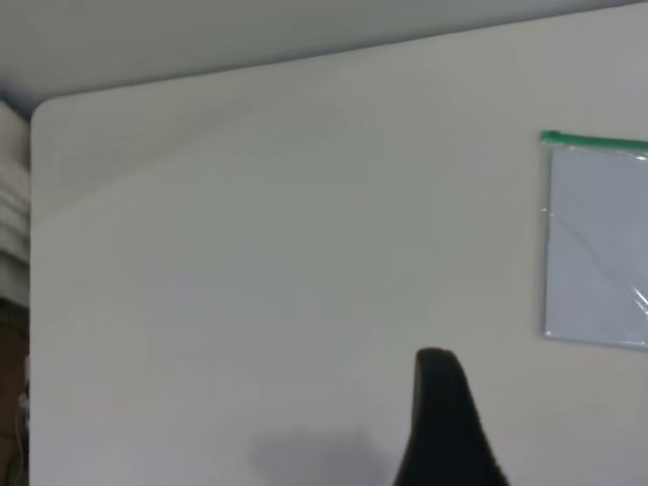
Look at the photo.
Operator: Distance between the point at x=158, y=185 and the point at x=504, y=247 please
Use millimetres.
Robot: The straight-line distance between the point at x=158, y=185 and the point at x=504, y=247 is 394 millimeters.
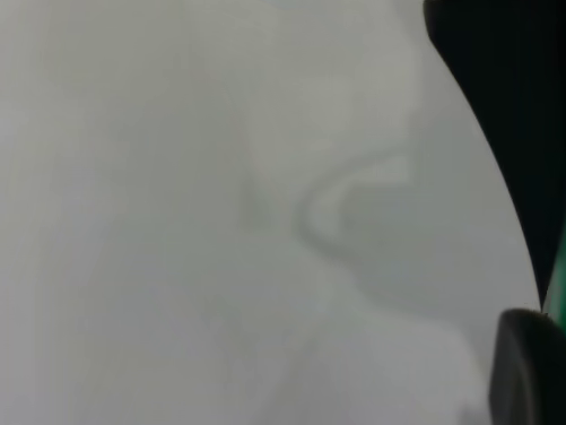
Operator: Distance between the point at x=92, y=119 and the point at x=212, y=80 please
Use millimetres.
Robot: The straight-line distance between the point at x=92, y=119 and the point at x=212, y=80 is 76 millimeters.
